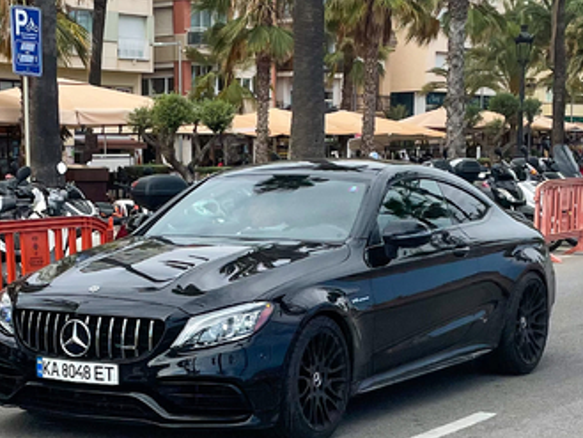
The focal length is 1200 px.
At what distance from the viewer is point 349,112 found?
40.1 metres

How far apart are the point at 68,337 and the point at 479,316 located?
2954mm

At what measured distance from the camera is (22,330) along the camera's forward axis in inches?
252

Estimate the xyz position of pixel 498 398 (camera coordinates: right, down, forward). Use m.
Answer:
(1.34, 1.16, 7.77)

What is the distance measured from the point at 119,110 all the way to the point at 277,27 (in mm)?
9743

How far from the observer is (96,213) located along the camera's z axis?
12506mm

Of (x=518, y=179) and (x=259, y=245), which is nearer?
(x=259, y=245)

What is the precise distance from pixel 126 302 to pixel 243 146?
4046 centimetres

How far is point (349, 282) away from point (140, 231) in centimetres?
163

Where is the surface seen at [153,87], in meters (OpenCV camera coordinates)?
(-6.59, -6.25, 57.14)

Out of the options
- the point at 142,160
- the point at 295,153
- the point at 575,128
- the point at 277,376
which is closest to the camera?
the point at 277,376

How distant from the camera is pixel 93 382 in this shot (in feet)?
20.0

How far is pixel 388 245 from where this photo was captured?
701 cm

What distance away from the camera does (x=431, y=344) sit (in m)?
7.41

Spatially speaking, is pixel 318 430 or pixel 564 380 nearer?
pixel 318 430

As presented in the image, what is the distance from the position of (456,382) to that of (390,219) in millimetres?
1581

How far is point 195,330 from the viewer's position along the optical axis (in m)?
6.00

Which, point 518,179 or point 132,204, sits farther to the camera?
point 518,179

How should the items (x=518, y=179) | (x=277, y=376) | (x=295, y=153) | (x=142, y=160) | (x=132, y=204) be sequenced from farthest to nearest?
(x=142, y=160) > (x=518, y=179) > (x=295, y=153) > (x=132, y=204) > (x=277, y=376)

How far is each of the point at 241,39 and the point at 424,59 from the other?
35.1 m

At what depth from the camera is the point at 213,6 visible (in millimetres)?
35729

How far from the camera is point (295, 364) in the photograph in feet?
20.1

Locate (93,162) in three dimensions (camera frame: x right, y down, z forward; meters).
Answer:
(-6.00, -1.72, 36.27)
